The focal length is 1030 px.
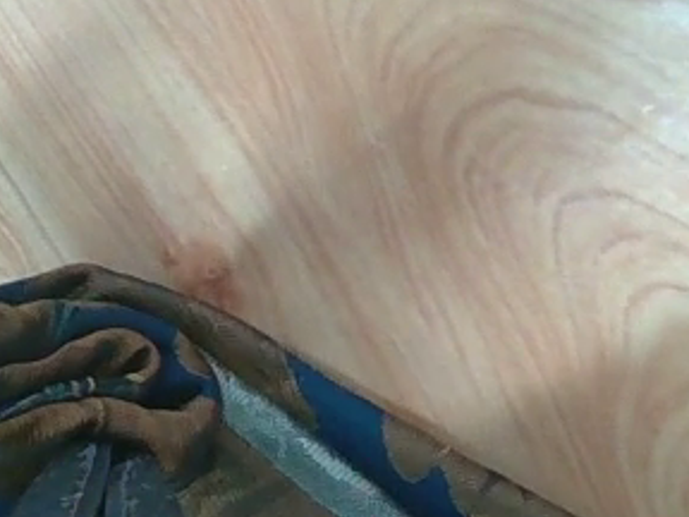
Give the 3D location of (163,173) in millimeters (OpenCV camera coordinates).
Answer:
(-28, -13, 156)

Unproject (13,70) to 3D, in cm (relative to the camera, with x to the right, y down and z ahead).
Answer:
(-5.5, -3.1, 16.5)

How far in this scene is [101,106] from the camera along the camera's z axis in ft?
0.521

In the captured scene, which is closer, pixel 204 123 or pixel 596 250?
pixel 596 250

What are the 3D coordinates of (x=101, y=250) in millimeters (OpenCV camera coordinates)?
(-40, -1, 164)

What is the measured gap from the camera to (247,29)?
0.476 ft

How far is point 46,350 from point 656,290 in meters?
0.077

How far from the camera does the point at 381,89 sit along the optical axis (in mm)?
138

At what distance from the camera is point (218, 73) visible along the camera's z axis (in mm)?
148

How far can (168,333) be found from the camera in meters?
0.147

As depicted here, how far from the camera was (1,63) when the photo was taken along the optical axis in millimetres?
166

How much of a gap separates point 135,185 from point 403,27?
4.9cm

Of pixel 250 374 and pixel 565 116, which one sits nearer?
pixel 565 116

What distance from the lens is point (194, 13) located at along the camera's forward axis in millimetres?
148

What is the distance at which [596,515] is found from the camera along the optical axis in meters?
0.136

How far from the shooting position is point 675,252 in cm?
12.6

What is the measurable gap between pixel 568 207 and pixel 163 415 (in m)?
0.059

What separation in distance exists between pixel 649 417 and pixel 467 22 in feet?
0.172

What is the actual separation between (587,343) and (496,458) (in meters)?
0.020

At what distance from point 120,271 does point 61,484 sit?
54 millimetres
